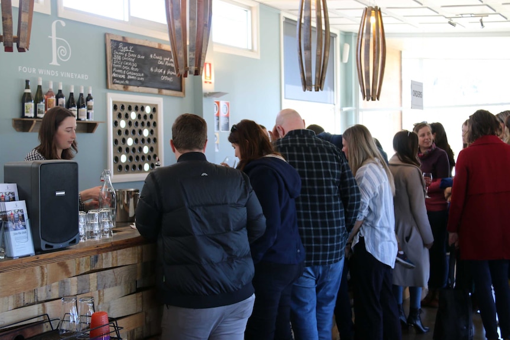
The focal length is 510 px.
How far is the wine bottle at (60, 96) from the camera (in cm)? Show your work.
Opposite edges: (59, 82), (61, 107)
Physical size ~ 23.0 cm
Apparent size = sqrt((61 - 59)**2 + (107 - 82)**2) = 25 px
Distance from the camera = focal length * physical size / apparent size = 510 * 23.0 / 25 = 469.2 cm
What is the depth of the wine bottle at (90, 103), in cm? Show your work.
Opposite edges: (89, 86), (91, 120)
Physical size ~ 33.1 cm
Apparent size = sqrt((91 - 89)**2 + (120 - 86)**2) = 34 px
Distance from the camera = focal length * physical size / apparent size = 510 * 33.1 / 34 = 496.5 cm
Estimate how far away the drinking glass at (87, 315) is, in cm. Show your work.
Opposite edges: (87, 296), (88, 335)
Physical size ~ 15.1 cm
Apparent size = sqrt((88 - 87)**2 + (335 - 296)**2) = 39 px
Distance from the camera = focal length * physical size / apparent size = 510 * 15.1 / 39 = 197.5 cm
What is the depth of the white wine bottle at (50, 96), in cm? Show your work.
Opposite edges: (50, 80), (50, 109)
Physical size ~ 25.4 cm
Apparent size = 109 - 80 = 29 px
Distance from the camera = focal length * physical size / apparent size = 510 * 25.4 / 29 = 446.7 cm
